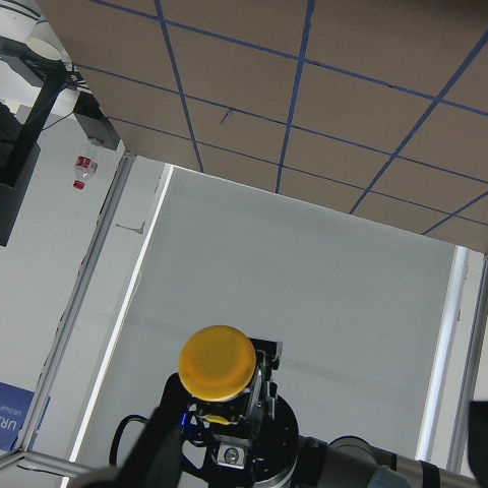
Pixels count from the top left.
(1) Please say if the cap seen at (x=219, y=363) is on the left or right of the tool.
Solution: left
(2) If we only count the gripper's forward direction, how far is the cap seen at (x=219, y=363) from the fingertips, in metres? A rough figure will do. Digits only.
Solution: 0.15
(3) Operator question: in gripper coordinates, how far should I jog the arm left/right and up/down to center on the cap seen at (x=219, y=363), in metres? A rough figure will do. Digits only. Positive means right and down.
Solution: (-0.06, 0.04)
